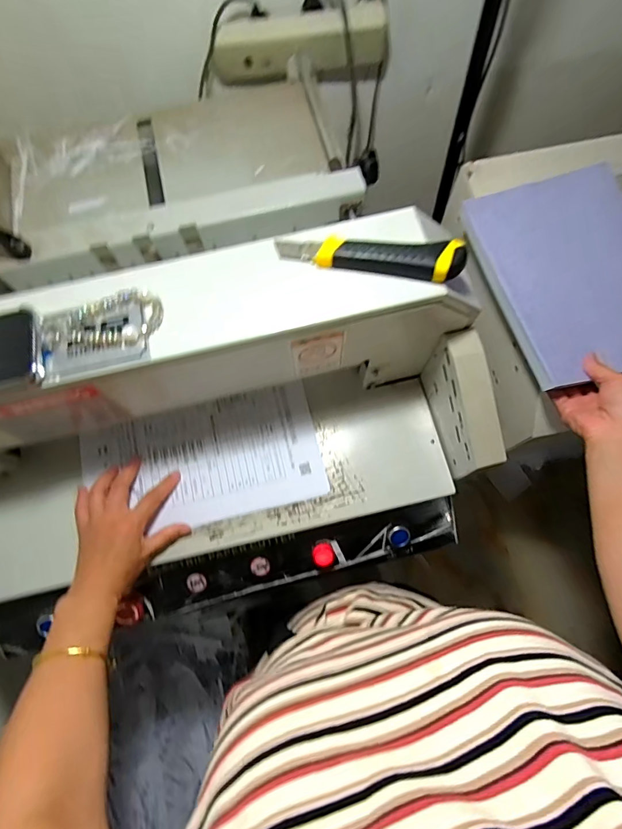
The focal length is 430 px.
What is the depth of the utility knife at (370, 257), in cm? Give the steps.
Edges: (279, 257), (466, 262)
Real size parallel to the image plane ≈ 17.1 cm
Apparent size = √((466 − 279)² + (262 − 257)²) = 187 px
Depth = focal length × real size ÷ apparent size = 430 × 17.1 ÷ 187 = 39.3 cm
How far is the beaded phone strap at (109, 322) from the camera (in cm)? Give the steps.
Edges: (39, 332), (163, 314)
Real size parallel to the image plane ≈ 11.4 cm
Apparent size = √((163 − 39)² + (332 − 314)²) = 125 px
Depth = focal length × real size ÷ apparent size = 430 × 11.4 ÷ 125 = 39.2 cm
